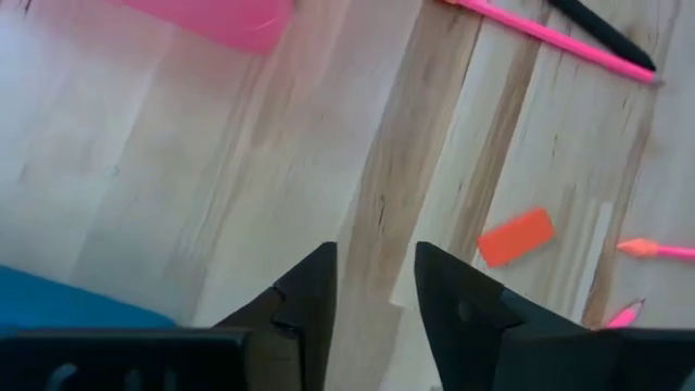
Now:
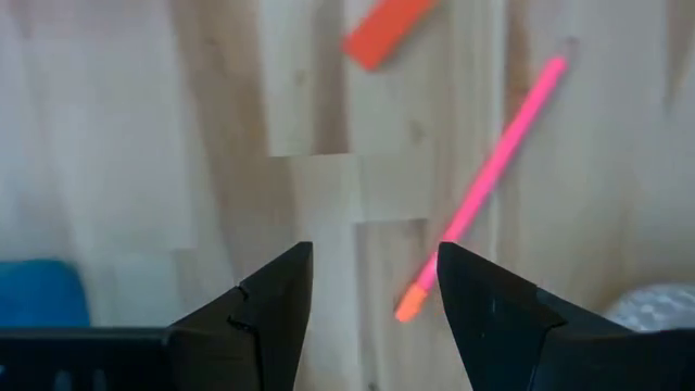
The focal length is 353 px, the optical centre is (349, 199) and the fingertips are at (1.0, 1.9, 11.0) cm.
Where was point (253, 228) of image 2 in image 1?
[351, 354]
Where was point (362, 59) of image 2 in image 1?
[485, 255]
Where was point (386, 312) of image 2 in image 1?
out of view
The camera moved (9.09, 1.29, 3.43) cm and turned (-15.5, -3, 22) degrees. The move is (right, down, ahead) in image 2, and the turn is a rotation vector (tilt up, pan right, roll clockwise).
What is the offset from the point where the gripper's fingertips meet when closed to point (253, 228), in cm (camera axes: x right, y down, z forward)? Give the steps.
Same point in image 1: (351, 354)
Lens distortion: small
Without the rotation = (351, 354) rotated by (15.5, 3, -22) degrees = (405, 238)
Shift in x = 405 - 253 = 152 px
Pixels from centre = 405 - 349 = 56 px
Depth = (focal length × move right - pixels from centre × move ahead) / shift = (353 × 9.09 - 56 × 3.43) / 152 = (3208.77 - 192.08) / 152 = 3016.69 / 152 = 19.8 cm
Right of the camera = (x - centre x) × depth / focal length = (253 - 349) × 19.8 / 353 = -5.4 cm
Down from the camera = (y - centre y) × depth / focal length = (228 - 199) × 19.8 / 353 = 1.6 cm
Offset = (right, down, depth) - fingertips = (-5.4, 1.6, 19.8) - (1.0, 1.9, 11.0) = (-6.4, -0.3, 8.8) cm
Between the fingers? no
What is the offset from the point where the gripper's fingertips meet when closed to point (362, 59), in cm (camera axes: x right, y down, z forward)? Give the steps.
Same point in image 1: (485, 255)
Lens distortion: small
Without the rotation = (485, 255) rotated by (15.5, 3, -22) degrees = (501, 101)
Shift in x = 501 - 362 = 139 px
Pixels from centre = 501 - 349 = 152 px
Depth = (focal length × move right - pixels from centre × move ahead) / shift = (353 × 9.09 - 152 × 3.43) / 139 = (3208.77 - 521.36) / 139 = 2687.41 / 139 = 19.3 cm
Right of the camera = (x - centre x) × depth / focal length = (362 - 349) × 19.3 / 353 = 0.7 cm
Down from the camera = (y - centre y) × depth / focal length = (59 - 199) × 19.3 / 353 = -7.7 cm
Offset = (right, down, depth) - fingertips = (0.7, -7.7, 19.3) - (1.0, 1.9, 11.0) = (-0.3, -9.6, 8.3) cm
Between the fingers? no
